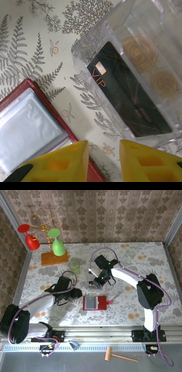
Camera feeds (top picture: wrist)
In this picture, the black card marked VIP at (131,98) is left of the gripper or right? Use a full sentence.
The black card marked VIP at (131,98) lies to the gripper's right.
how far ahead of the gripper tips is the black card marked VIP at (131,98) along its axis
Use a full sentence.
The approach-axis offset between the TCP and the black card marked VIP at (131,98) is 0.036 m.
